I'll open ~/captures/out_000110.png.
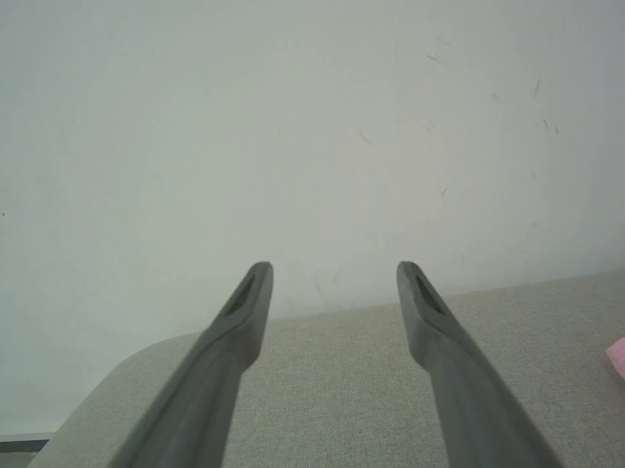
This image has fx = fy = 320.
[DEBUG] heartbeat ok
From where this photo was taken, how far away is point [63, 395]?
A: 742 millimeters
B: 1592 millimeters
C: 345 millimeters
A: 742 millimeters
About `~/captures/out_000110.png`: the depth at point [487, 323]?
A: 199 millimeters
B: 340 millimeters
B: 340 millimeters
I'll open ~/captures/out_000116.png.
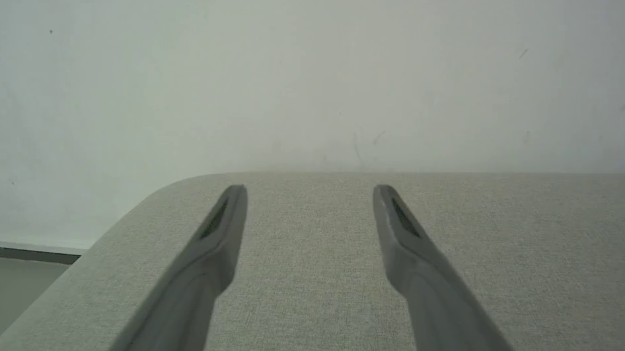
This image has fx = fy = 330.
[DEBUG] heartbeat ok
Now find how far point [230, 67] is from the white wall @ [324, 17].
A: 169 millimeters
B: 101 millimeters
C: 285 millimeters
A: 169 millimeters
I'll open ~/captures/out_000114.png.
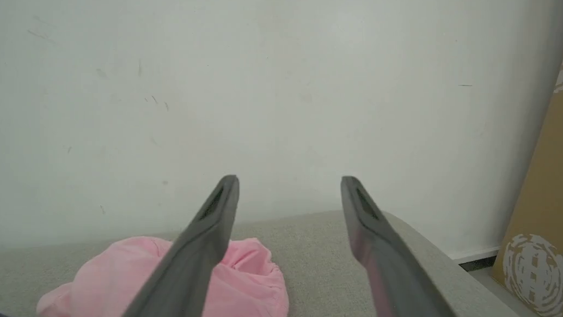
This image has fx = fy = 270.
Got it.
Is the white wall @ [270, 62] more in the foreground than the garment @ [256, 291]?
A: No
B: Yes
A: No
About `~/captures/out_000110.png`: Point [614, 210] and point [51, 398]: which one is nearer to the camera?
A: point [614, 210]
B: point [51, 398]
A: point [614, 210]
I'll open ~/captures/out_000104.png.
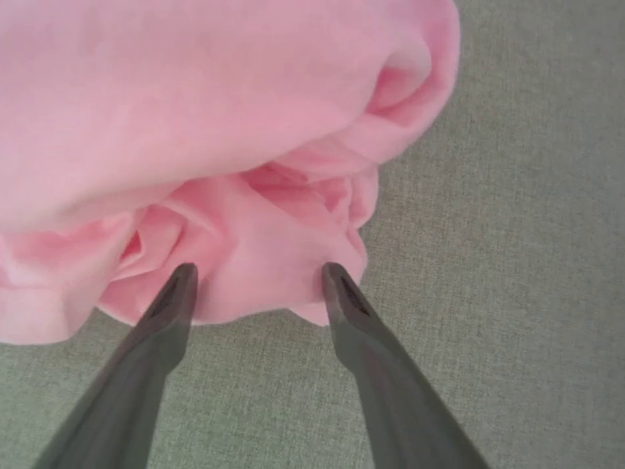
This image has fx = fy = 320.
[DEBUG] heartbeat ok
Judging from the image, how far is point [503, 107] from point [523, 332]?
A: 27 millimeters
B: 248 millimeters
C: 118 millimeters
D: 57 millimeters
C: 118 millimeters
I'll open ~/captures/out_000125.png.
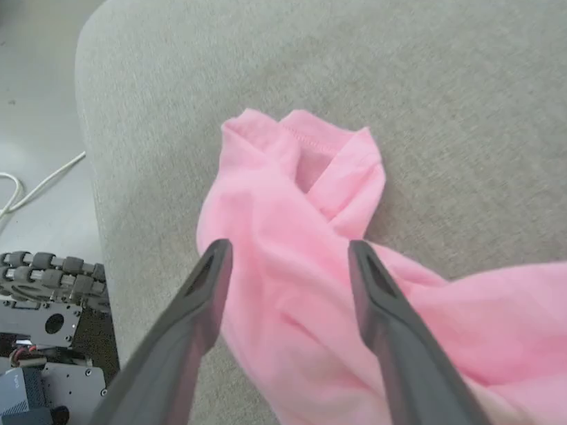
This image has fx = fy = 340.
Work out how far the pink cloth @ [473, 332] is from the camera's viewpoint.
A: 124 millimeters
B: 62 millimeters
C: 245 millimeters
A: 124 millimeters
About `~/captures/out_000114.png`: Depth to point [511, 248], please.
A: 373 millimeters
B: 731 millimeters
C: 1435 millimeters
B: 731 millimeters
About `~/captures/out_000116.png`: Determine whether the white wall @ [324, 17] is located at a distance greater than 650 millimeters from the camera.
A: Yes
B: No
B: No
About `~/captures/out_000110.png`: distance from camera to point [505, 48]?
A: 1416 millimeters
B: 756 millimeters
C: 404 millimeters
C: 404 millimeters
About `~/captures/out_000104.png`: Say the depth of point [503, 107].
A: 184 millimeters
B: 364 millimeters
A: 184 millimeters
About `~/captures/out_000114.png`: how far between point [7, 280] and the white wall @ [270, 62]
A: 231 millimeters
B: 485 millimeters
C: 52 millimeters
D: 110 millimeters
B: 485 millimeters
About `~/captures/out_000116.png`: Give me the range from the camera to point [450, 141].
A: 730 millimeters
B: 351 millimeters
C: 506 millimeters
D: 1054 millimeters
C: 506 millimeters
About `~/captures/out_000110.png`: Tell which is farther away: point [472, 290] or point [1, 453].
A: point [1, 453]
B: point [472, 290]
A: point [1, 453]
